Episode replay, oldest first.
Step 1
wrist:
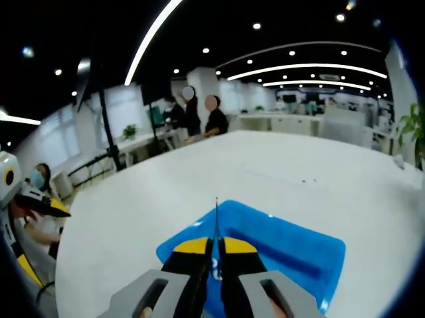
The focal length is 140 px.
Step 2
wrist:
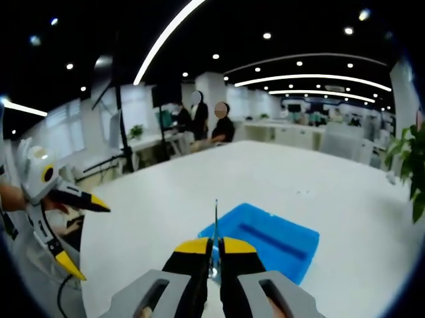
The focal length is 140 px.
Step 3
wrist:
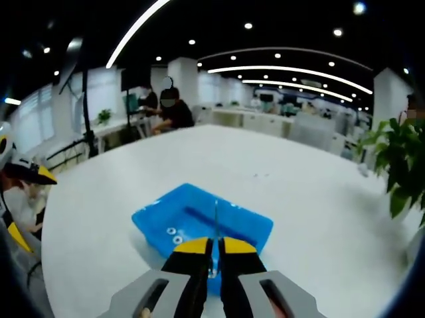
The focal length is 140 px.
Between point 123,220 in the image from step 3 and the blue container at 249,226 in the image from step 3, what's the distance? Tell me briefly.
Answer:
Approximately 23.6cm.
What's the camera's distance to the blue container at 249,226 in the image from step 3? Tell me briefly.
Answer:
About 19.0cm from the camera.
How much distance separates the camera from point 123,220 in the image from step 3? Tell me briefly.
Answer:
Roughly 22.3cm.
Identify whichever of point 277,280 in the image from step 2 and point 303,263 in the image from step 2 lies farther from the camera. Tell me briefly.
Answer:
Point 303,263 in the image from step 2 is farther.
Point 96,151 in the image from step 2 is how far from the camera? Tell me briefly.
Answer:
Point 96,151 in the image from step 2 sits about 300.4cm away.
